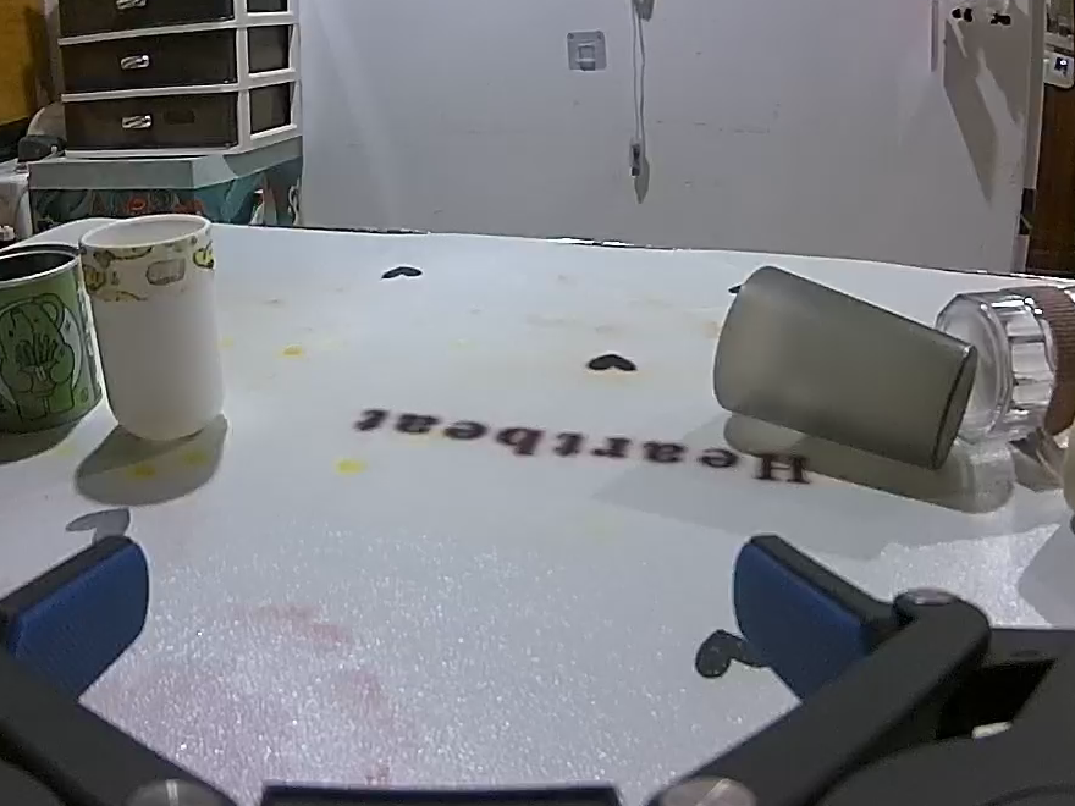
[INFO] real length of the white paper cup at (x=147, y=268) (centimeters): 11.1
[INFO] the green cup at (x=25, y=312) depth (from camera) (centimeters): 42.0
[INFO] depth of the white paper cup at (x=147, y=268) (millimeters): 387
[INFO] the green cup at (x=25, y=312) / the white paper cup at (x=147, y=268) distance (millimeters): 87
